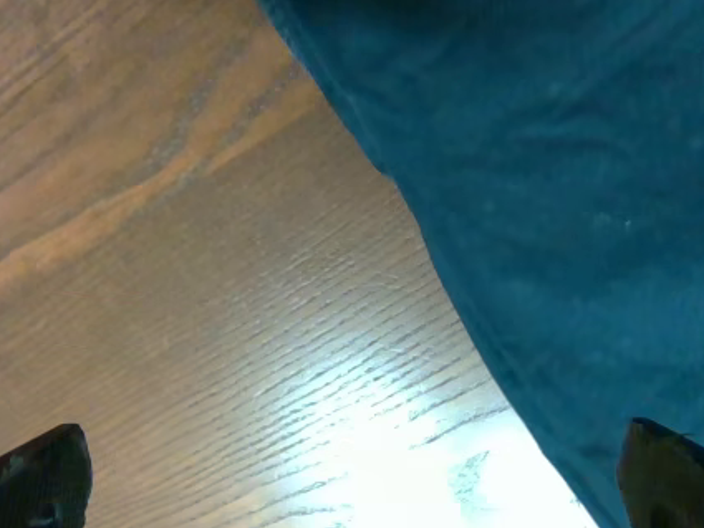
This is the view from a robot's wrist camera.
- farther from camera: the point at (419, 525) or the point at (375, 131)? Answer in a sentence.
- It's the point at (419, 525).
- For this photo, is the point at (703, 129) or the point at (461, 487) closer to the camera? Answer in a sentence.
- I'd say the point at (703, 129).
- Depth of the point at (583, 494) from the viewer? Tell me briefly.
- About 25.5 cm from the camera.
- distance from camera to the point at (350, 159)? Tell me briefly.
- Maybe 23.8 cm.
- Distance of the point at (658, 318) from the lens? Tell me briefly.
- Roughly 23.4 cm.
